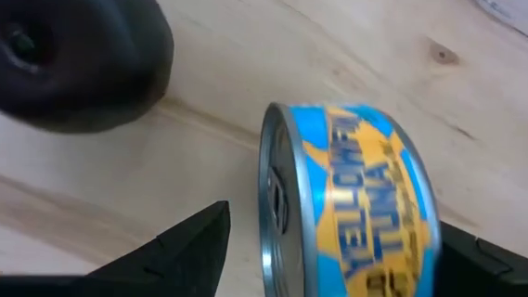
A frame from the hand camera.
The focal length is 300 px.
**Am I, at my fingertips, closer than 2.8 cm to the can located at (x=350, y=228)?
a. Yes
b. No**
b

